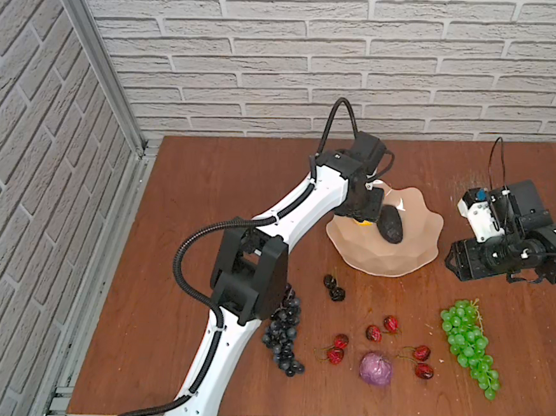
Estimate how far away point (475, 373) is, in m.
0.847
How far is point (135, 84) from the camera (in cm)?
114.1
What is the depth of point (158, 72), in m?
1.107
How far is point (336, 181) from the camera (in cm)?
73.3
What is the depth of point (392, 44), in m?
1.065
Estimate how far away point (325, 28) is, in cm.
102.7
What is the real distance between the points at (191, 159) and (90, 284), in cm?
38.7
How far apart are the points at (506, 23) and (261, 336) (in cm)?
84.8
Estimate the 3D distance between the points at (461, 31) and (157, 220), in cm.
82.4
